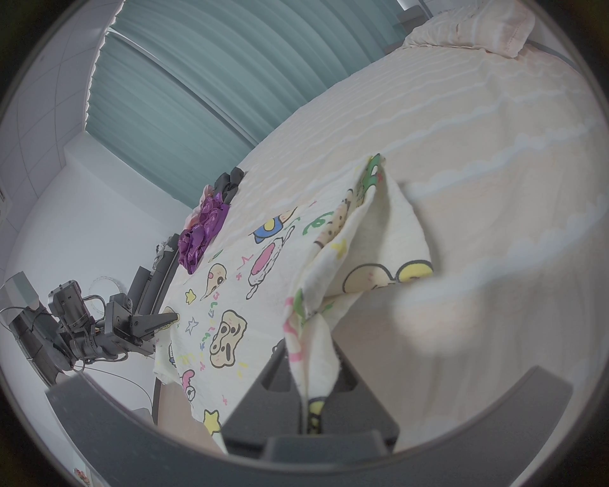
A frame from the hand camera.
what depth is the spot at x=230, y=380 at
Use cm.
About 10.4 cm.
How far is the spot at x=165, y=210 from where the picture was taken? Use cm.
About 188.7 cm.
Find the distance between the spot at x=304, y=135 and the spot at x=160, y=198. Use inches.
About 100.2 in.
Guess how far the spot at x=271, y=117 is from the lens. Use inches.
About 47.8 in.
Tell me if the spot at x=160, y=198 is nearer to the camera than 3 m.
Yep.
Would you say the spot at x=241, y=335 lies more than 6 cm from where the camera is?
Yep.
